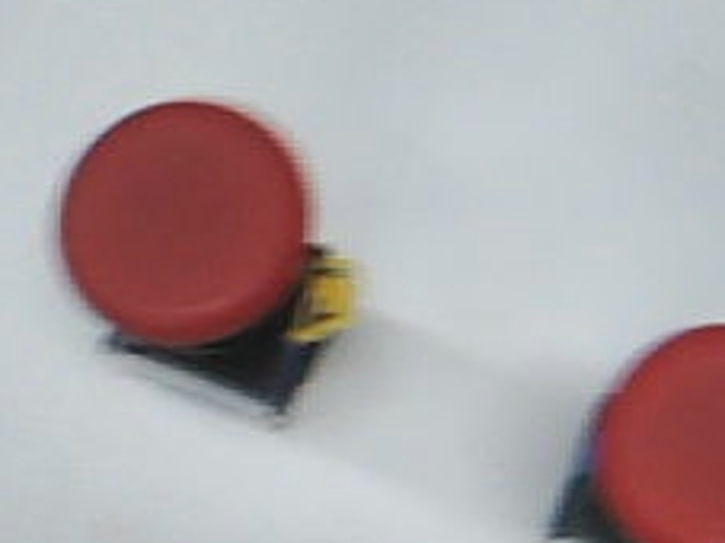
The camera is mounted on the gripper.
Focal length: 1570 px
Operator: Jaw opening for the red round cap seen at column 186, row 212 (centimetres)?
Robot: About 3.6 cm across.
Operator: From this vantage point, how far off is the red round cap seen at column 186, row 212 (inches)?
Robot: Roughly 9.4 in.
